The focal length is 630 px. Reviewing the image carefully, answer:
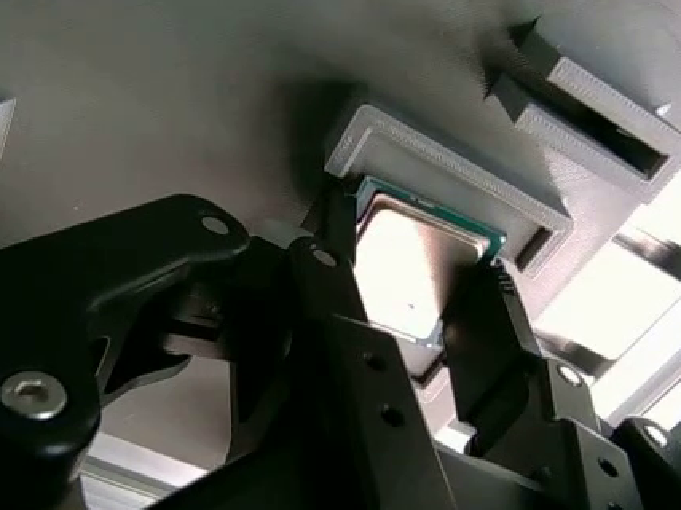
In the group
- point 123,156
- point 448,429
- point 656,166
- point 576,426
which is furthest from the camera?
point 448,429

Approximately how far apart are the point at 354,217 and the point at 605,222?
68 millimetres

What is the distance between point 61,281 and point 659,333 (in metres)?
0.166

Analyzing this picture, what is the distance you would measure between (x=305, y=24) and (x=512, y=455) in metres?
0.096

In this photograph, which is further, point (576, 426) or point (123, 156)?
point (123, 156)

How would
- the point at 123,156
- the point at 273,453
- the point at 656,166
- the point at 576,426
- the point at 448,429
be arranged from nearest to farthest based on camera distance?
the point at 273,453, the point at 576,426, the point at 656,166, the point at 123,156, the point at 448,429

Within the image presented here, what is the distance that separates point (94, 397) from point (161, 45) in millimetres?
94

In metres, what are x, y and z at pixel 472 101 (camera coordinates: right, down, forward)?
(0.030, -0.035, 0.144)

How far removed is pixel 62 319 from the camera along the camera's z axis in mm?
79

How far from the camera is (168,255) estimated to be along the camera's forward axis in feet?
0.327

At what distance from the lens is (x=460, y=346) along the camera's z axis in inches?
5.88

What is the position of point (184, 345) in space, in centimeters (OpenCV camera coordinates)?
(-2.7, 1.6, 11.0)

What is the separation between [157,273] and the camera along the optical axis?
0.313 feet

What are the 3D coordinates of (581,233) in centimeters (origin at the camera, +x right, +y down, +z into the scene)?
(6.2, -0.5, 16.0)

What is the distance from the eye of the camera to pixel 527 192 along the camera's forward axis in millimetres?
145

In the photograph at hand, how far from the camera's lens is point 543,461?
0.313 feet

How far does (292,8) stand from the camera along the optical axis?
5.34 inches

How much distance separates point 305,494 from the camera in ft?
0.235

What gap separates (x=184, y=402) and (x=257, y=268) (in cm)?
9.4

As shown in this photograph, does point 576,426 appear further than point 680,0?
No

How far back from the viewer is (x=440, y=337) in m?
0.160

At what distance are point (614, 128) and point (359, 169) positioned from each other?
0.054 m

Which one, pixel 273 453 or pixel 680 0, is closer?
pixel 273 453
